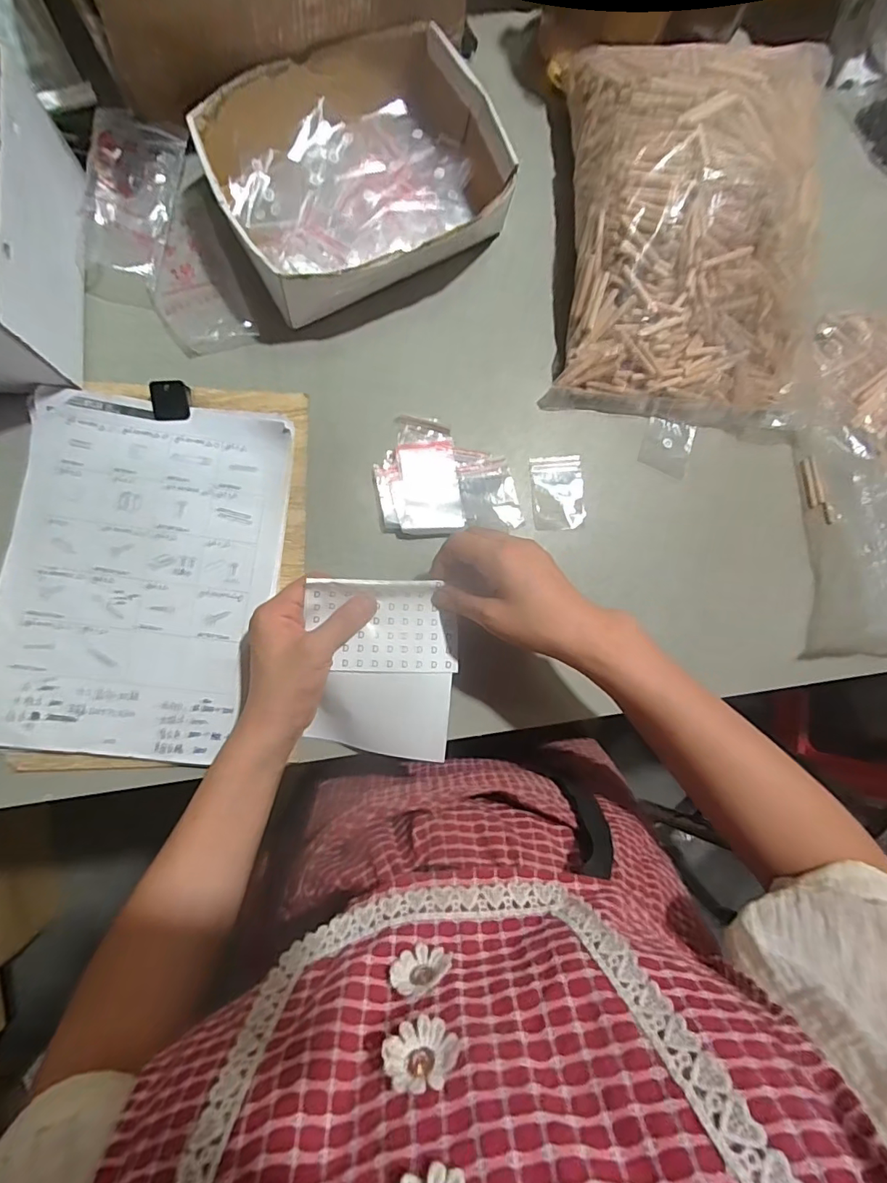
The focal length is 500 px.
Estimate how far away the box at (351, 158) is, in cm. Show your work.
Edges: (228, 222), (491, 99)
Physical size ≈ 25.9 cm
Apparent size = √((491 - 228)² + (222 - 99)²) = 290 px
Depth = focal length · physical size / apparent size = 500 · 25.9 / 290 = 44.7 cm
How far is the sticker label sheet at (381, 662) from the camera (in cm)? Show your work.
Edges: (380, 580), (381, 756)
Physical size ≈ 14.1 cm
Apparent size = √((381 - 380)² + (756 - 580)²) = 176 px
Depth = focal length · physical size / apparent size = 500 · 14.1 / 176 = 40.1 cm
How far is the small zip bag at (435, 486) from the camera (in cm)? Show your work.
Edges: (423, 440), (435, 535)
Physical size ≈ 8.7 cm
Apparent size = √((435 - 423)² + (535 - 440)²) = 96 px
Depth = focal length · physical size / apparent size = 500 · 8.7 / 96 = 45.3 cm
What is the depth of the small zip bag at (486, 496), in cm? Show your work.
Edges: (489, 455), (490, 528)
Physical size ≈ 6.8 cm
Apparent size = √((490 - 489)² + (528 - 455)²) = 73 px
Depth = focal length · physical size / apparent size = 500 · 6.8 / 73 = 46.6 cm
